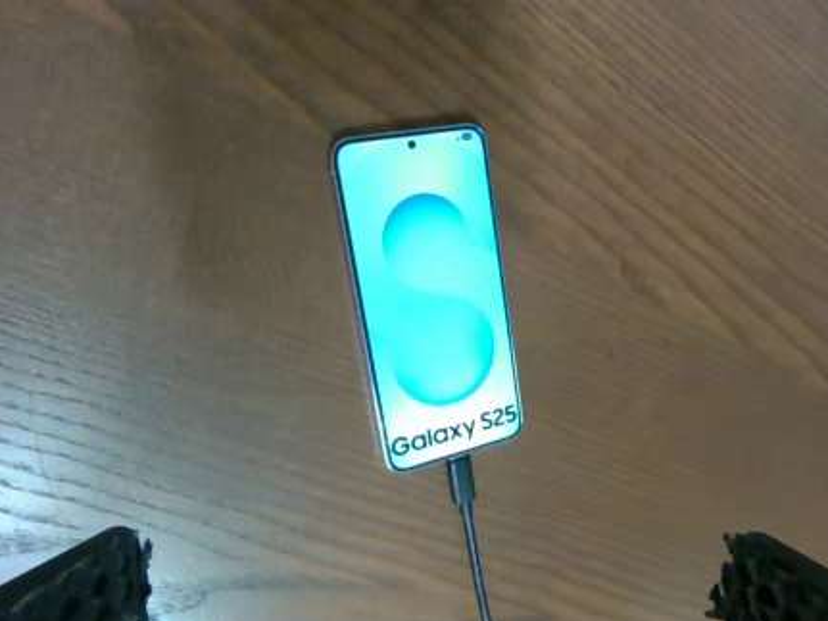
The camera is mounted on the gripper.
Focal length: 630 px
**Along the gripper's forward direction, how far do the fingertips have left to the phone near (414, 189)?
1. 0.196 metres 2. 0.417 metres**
1. 0.196 metres

